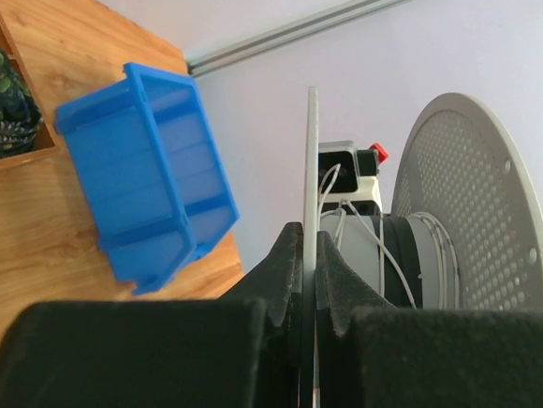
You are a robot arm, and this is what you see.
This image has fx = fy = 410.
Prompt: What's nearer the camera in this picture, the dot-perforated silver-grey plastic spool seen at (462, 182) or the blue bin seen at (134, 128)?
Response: It looks like the dot-perforated silver-grey plastic spool is nearer.

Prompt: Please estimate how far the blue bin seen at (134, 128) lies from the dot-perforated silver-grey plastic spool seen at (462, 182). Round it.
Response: The distance is about 37 cm.

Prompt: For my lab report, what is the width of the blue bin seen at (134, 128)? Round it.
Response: My estimate is 17 cm.

